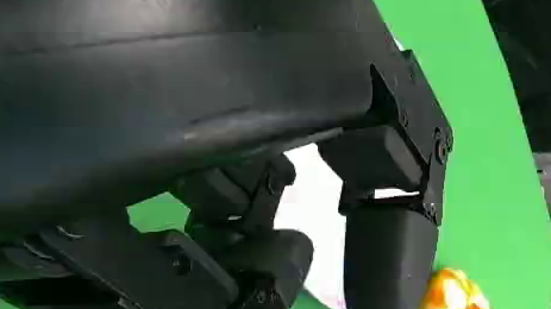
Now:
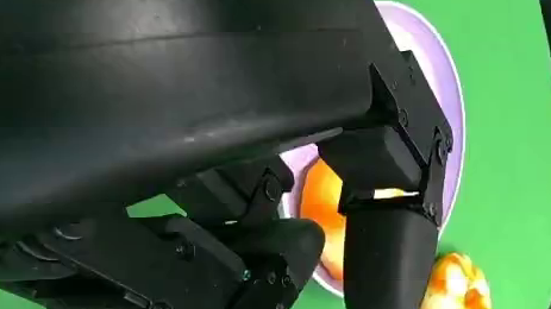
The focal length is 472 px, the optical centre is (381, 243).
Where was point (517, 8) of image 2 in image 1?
[471, 30]
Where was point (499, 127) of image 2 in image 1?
[472, 143]
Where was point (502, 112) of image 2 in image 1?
[473, 128]
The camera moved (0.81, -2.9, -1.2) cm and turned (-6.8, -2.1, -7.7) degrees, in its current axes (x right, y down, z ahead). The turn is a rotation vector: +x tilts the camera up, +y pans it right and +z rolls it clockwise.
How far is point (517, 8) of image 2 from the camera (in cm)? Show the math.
Same point in image 1: (471, 30)
Lens distortion: small
Corrected for the turn = (471, 30) rotated by (6.8, 2.1, 7.7) degrees = (529, -27)
Parallax in y = -27 - 8 = -35 px
Pixels from centre = -27 - 243 = -270 px
Depth = (focal length * move down - pixels from centre * move ahead) / parallax = (472 * (-2.9) - (-270) * (-1.2)) / (-35) = (-1368.8 - 324) / (-35) = -1692.8 / (-35) = 48.4 cm
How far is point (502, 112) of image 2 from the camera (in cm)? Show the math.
Same point in image 1: (473, 128)
Lens distortion: small
Corrected for the turn = (473, 128) rotated by (6.8, 2.1, 7.7) degrees = (514, 81)
Parallax in y = 81 - 112 = -31 px
Pixels from centre = 81 - 243 = -162 px
Depth = (focal length * move down - pixels from centre * move ahead) / parallax = (472 * (-2.9) - (-162) * (-1.2)) / (-31) = (-1368.8 - 194.4) / (-31) = -1563.2 / (-31) = 50.4 cm
